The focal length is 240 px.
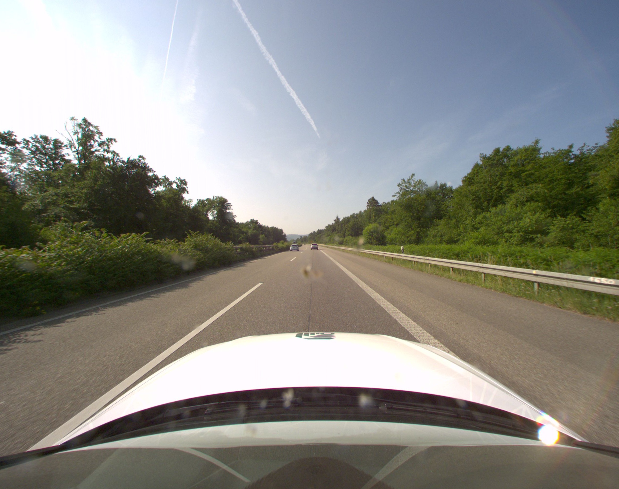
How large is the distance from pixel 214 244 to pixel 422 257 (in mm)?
14637

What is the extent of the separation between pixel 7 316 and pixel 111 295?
2573 millimetres

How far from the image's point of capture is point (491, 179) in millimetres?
35910

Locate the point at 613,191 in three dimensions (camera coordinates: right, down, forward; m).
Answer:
(28.37, -4.85, 21.84)

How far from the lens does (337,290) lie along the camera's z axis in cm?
770

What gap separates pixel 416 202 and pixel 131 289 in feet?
137

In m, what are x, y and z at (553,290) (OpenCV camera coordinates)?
(5.93, 1.11, 5.72)

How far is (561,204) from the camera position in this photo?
28362mm

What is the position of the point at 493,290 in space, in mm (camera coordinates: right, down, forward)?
(5789, 1418, 7422)

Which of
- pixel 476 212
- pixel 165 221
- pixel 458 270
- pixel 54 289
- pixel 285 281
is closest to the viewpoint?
pixel 54 289

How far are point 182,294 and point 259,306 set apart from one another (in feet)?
10.4

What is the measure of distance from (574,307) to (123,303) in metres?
10.8

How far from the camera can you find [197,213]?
67.5 metres

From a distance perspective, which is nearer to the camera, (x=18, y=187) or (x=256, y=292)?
(x=256, y=292)

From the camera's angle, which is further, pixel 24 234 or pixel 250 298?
pixel 24 234

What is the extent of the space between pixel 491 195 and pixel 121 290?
4584cm

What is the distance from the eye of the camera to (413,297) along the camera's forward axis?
663 cm

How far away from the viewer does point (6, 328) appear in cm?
476

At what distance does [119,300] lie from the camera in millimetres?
6871

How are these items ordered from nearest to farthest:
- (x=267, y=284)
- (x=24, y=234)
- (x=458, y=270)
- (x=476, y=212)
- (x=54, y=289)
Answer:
(x=54, y=289) → (x=267, y=284) → (x=458, y=270) → (x=24, y=234) → (x=476, y=212)

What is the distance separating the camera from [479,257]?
36.1 feet

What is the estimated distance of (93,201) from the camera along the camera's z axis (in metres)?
38.6
